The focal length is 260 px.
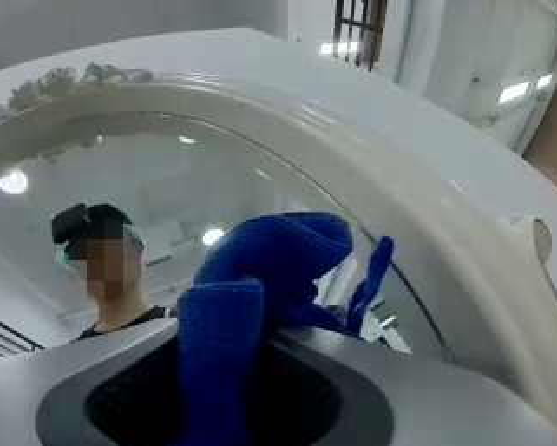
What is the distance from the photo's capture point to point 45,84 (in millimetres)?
224

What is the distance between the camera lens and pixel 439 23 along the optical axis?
1.596 metres

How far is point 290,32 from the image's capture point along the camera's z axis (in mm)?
3525

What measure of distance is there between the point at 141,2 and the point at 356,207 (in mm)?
3947

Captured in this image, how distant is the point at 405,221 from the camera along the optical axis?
0.456ft

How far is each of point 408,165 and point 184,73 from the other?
0.244 m

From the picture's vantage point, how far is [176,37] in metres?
0.634

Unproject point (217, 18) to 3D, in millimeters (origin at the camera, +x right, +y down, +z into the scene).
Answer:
(-757, -2953, 3048)

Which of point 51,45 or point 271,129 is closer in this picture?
point 271,129

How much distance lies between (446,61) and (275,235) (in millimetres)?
2778

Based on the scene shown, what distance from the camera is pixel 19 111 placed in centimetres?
20.9

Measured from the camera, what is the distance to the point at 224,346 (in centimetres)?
8.0

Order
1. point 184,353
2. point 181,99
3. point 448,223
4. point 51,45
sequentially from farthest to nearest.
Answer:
point 51,45, point 181,99, point 448,223, point 184,353

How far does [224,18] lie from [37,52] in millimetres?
2727

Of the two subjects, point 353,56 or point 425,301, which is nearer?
point 425,301

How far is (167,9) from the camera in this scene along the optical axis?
2.594 m

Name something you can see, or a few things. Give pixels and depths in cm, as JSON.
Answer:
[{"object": "cloth", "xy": [261, 257], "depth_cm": 10.0}]

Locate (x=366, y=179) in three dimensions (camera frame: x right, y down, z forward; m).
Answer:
(0.051, -0.024, 0.152)
